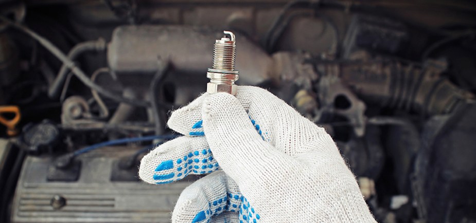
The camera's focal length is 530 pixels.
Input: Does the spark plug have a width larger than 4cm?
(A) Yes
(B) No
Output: B
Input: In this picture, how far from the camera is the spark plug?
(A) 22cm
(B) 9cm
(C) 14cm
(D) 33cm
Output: D
